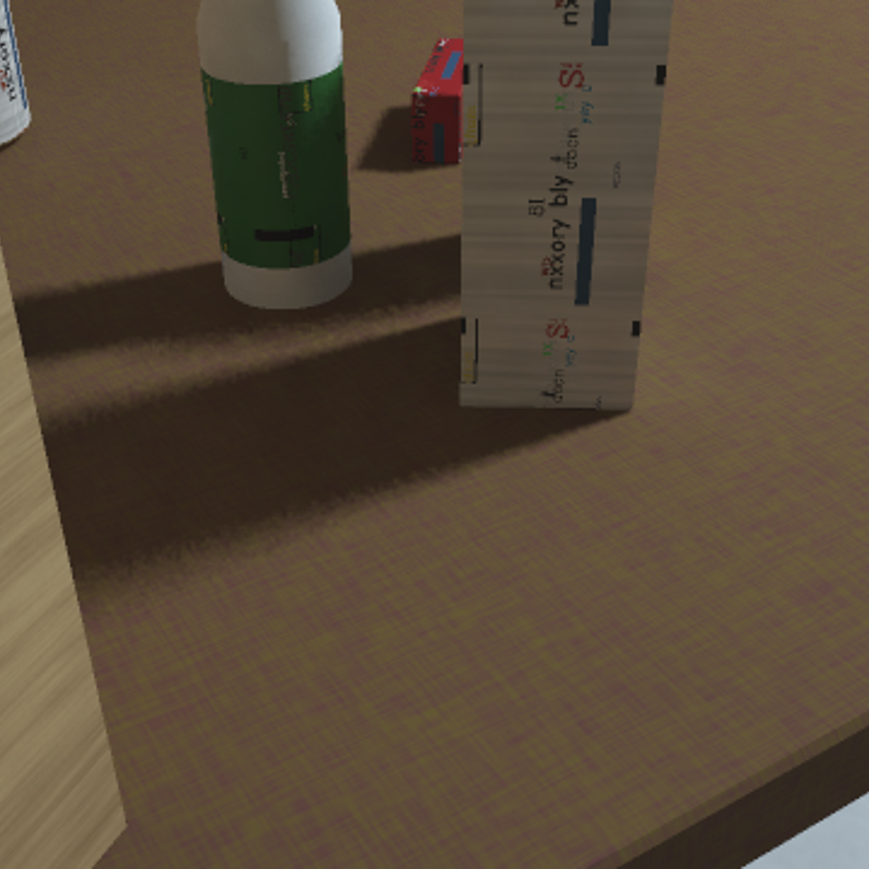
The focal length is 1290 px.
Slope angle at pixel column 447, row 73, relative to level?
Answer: 0°.
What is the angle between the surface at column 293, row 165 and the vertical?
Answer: 0°.
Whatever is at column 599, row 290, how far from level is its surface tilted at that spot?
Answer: 90°.
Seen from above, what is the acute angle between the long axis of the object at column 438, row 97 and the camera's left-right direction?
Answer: 81°.
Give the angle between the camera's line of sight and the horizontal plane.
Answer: 35°.
